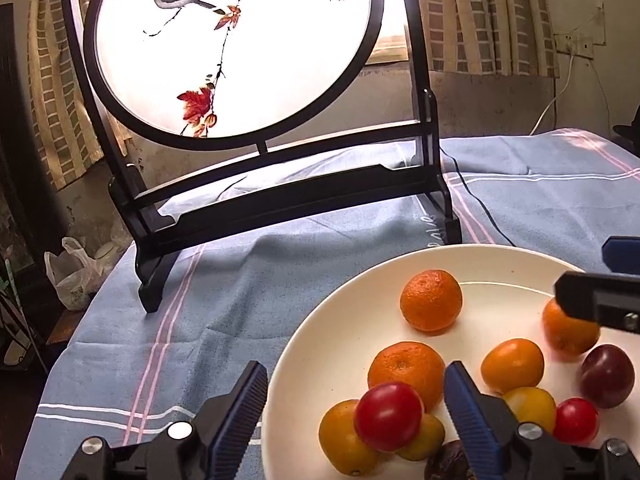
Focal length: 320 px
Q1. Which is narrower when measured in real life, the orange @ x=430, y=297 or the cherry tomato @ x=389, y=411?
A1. the cherry tomato

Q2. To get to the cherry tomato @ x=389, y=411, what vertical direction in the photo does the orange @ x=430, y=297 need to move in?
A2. down

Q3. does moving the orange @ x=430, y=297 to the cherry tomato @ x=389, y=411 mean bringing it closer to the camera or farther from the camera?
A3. closer

